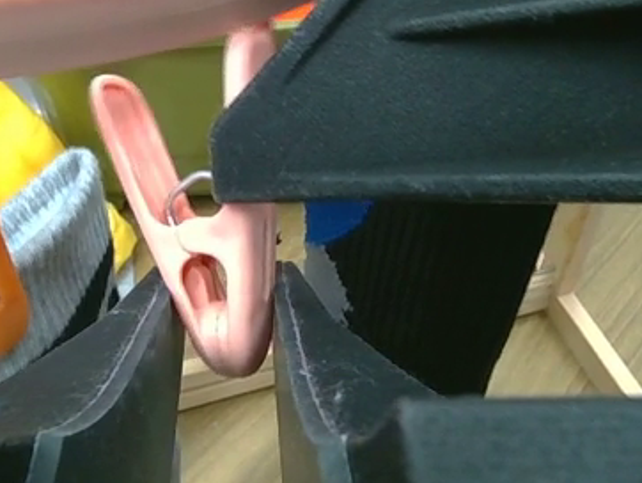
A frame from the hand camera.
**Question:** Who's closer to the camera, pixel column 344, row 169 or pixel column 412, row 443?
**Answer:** pixel column 412, row 443

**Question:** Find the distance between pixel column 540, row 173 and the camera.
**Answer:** 9.3 centimetres

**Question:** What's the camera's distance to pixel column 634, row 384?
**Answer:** 43.6 centimetres

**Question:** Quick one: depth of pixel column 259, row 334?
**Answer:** 12.2 centimetres

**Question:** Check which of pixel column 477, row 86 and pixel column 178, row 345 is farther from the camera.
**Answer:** pixel column 178, row 345

